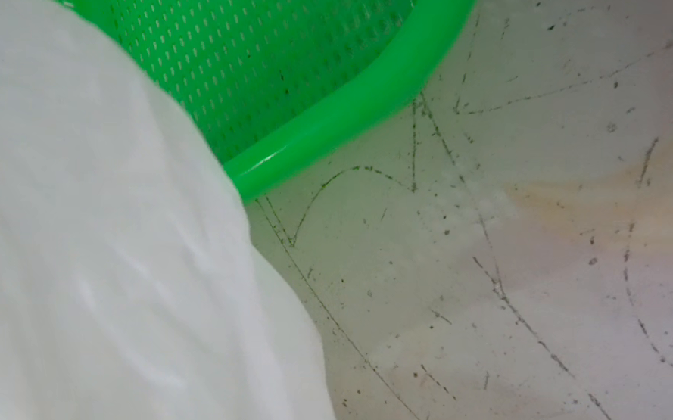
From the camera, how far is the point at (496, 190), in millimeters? I'd estimate 251 millimeters.
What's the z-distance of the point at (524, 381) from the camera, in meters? Depth: 0.233 meters.
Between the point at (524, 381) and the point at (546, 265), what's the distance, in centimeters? Around 4.9 centimeters, point to point.
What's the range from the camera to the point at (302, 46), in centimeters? 29.7 centimeters or so.
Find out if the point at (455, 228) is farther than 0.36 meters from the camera Nope
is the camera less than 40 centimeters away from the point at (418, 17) Yep
